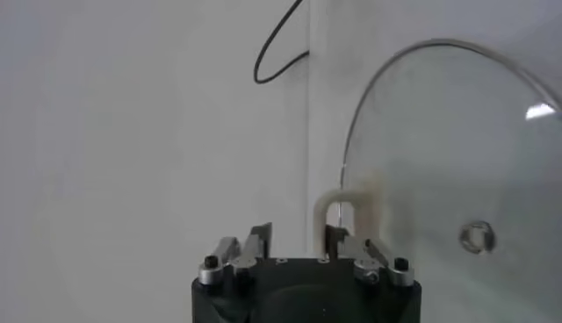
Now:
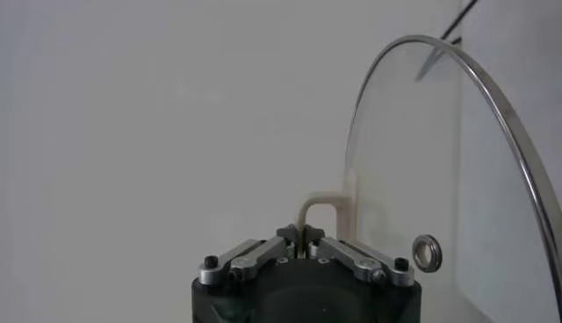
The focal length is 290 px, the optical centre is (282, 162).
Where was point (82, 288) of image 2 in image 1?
out of view
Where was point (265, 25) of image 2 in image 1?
[121, 25]
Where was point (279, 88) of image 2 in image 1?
[133, 85]
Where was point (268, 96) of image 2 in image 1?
[121, 93]
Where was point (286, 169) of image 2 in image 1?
[138, 163]
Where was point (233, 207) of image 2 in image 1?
[81, 200]
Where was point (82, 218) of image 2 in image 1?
out of view
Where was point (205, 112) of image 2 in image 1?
[54, 105]
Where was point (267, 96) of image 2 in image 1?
[120, 93]
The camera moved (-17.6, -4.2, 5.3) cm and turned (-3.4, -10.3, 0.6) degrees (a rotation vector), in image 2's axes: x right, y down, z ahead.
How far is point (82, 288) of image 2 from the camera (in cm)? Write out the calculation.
In image 1: out of view, so can't triangulate
Estimated depth: about 54.1 cm
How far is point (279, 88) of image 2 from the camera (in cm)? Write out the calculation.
In image 1: (133, 85)
Lens distortion: small
Without the rotation = (133, 85) rotated by (3.4, 10.3, -0.6) degrees = (191, 74)
Shift in x = 191 - 279 = -88 px
Pixels from centre = 191 - 282 = -91 px
Depth = (focal length * move right - pixels from centre * move ahead) / shift = (290 * (-17.6) - (-91) * 5.3) / (-88) = (-5104 - (-482.3)) / (-88) = -4621.7 / (-88) = 52.5 cm
